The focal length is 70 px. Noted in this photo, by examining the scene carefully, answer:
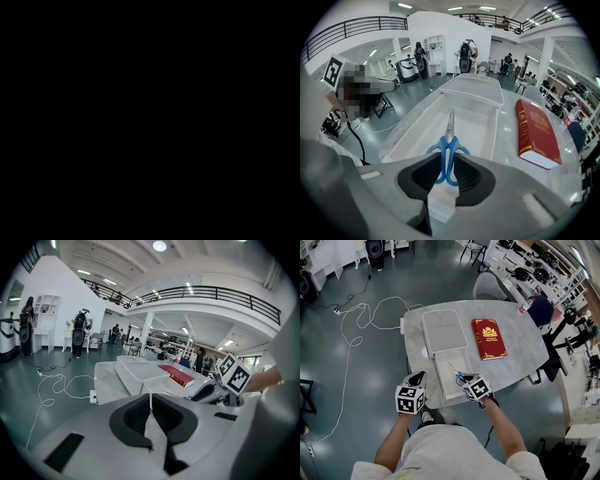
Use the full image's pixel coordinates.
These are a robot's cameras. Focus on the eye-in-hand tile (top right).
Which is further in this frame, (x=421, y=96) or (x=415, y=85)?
(x=415, y=85)

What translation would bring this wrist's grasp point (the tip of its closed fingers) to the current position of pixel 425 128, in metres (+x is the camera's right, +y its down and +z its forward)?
(-0.057, -0.027, 0.077)

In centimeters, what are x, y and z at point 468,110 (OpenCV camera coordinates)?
(6.7, -2.9, 23.2)

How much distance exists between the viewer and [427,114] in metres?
0.178

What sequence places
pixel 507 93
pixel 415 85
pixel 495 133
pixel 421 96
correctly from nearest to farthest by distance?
1. pixel 495 133
2. pixel 507 93
3. pixel 421 96
4. pixel 415 85

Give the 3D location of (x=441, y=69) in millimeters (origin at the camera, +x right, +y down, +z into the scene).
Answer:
(-322, -2153, 2753)

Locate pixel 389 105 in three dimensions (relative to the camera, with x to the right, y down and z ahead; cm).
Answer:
(-172.5, -38.6, 169.2)

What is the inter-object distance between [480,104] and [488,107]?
2.4cm

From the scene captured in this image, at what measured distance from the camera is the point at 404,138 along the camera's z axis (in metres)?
0.129

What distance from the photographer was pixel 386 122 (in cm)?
125.3

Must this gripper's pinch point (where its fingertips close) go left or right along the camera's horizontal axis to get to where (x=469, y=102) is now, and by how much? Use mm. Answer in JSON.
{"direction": "right", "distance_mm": 71}

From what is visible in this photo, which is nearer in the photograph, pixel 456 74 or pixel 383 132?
pixel 383 132

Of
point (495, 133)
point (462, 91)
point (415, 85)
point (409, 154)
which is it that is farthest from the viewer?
point (415, 85)

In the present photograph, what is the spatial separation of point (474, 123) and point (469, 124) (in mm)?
16

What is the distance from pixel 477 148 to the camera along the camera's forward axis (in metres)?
0.156

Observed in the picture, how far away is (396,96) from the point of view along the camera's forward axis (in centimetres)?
204.9

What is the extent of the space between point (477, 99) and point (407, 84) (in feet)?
11.483

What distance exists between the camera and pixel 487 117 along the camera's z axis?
0.208 metres

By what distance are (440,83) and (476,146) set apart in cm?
267.7

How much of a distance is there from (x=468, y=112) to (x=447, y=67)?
371.5cm

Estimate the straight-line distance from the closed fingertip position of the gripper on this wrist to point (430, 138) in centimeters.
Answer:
8.2

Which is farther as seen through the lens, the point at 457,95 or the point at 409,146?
the point at 457,95

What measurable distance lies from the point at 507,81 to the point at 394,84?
15.966ft

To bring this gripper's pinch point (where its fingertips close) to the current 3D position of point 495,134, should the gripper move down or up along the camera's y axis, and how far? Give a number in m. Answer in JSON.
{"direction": "up", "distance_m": 0.022}

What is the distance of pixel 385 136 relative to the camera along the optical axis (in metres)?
1.030

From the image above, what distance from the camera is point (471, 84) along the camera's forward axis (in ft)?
0.769

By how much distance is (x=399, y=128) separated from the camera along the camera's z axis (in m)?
0.218
